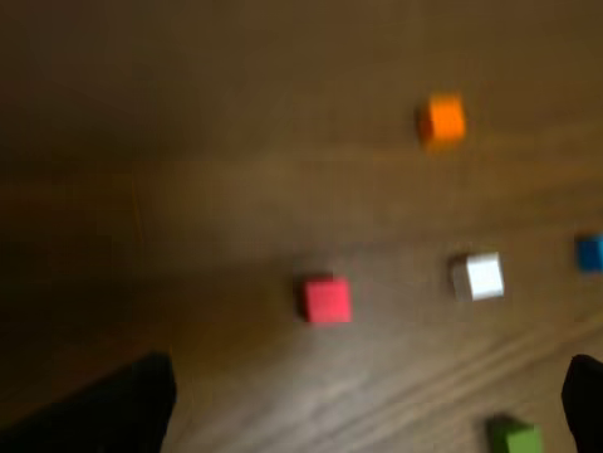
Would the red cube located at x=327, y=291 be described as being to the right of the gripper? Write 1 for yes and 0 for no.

0

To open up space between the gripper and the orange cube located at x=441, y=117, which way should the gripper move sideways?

left

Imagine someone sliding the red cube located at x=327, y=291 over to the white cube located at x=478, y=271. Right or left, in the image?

right

